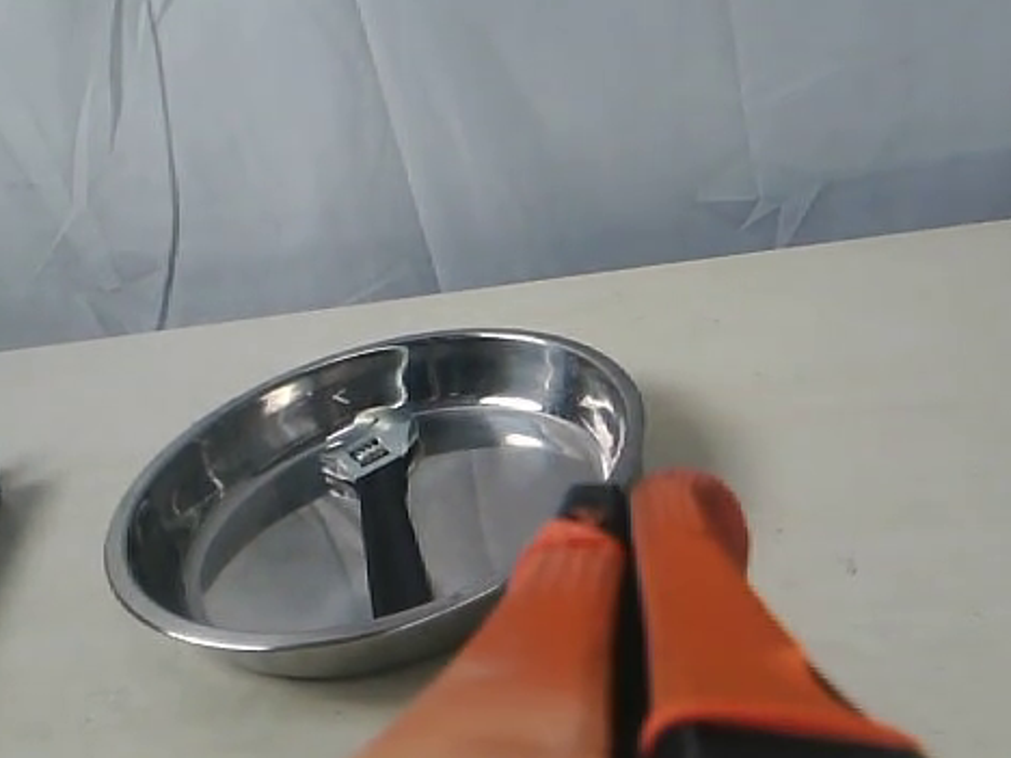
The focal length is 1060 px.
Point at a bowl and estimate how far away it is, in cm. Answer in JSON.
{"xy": [236, 547], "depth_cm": 48.7}
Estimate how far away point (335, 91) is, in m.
0.755
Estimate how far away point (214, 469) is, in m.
0.515
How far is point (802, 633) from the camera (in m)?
0.382
